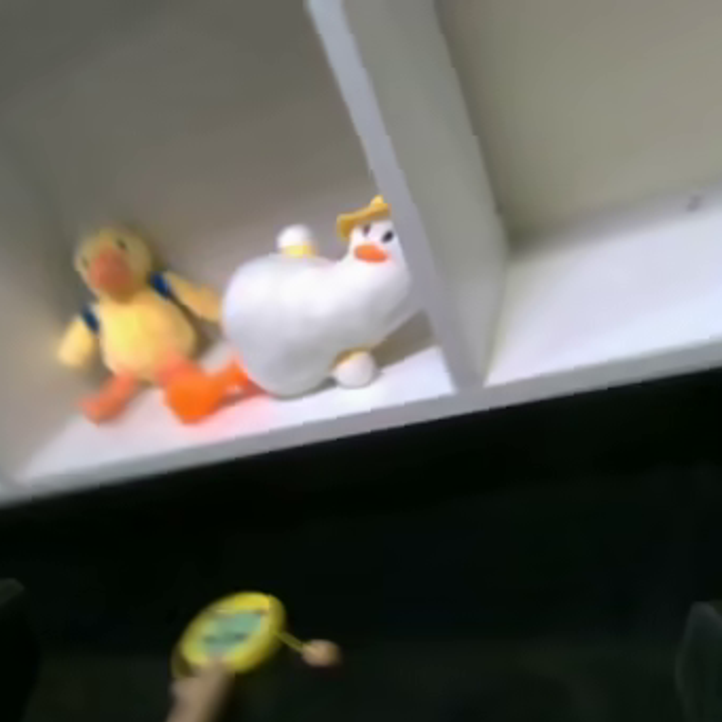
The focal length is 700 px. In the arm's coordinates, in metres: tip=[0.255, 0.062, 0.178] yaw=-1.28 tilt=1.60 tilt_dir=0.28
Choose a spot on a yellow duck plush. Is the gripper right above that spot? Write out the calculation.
Yellow duck plush: at (132, 327)
Going straight down, the gripper lands: below the image
Gap right in the image: about -0.195 m
Gap up in the image: about 0.365 m
Image right, in the arm's axes = (cos(yaw), sin(yaw)) = (cos(-1.28), sin(-1.28)) = (0.287, -0.958)
Image up, in the arm's axes = (-sin(yaw), cos(yaw)) = (0.958, 0.287)
Move = gap right * image right + gap up * image up = -0.195 * (0.287, -0.958) + 0.365 * (0.958, 0.287) = (0.294, 0.292) m
New position = tip + move = (0.255, 0.062) + (0.294, 0.292) = (0.549, 0.354) m
Distance to move = sqrt(0.294^2 + 0.292^2) = 0.414 m
Lined up (within 0.02 m)? 0.414 >= 0.02, so no
